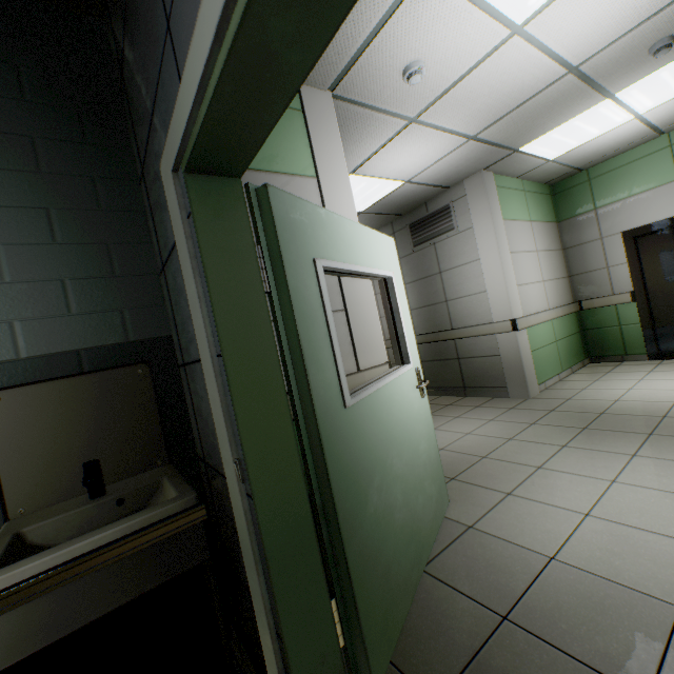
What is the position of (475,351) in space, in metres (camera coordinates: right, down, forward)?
(2.19, 0.22, 5.32)

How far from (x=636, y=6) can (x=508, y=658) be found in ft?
13.4

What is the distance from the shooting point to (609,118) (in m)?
4.02

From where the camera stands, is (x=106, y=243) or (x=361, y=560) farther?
(x=106, y=243)

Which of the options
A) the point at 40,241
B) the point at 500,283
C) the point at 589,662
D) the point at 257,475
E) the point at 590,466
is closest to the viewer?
the point at 257,475

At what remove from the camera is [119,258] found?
5.50 ft

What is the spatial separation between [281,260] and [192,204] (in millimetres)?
352

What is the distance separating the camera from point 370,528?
1484 mm

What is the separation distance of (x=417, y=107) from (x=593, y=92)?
1926 millimetres

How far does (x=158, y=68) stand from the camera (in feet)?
3.77

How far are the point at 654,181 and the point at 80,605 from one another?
7501 millimetres

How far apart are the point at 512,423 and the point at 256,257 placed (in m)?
3.80

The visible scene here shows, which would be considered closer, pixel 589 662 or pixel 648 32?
pixel 589 662

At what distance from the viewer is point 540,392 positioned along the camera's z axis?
195 inches

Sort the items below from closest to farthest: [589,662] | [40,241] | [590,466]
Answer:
[589,662]
[40,241]
[590,466]

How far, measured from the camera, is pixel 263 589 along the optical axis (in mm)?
1169

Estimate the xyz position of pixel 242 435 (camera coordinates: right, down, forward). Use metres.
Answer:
(-0.32, 0.33, 1.13)

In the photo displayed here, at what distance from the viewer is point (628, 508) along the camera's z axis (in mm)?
2096

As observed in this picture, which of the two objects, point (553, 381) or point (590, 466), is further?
point (553, 381)

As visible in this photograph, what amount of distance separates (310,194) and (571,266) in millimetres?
5720

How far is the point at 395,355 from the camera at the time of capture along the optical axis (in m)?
2.35

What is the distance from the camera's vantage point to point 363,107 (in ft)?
9.53

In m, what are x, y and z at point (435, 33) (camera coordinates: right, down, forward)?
(0.67, -2.06, 2.28)
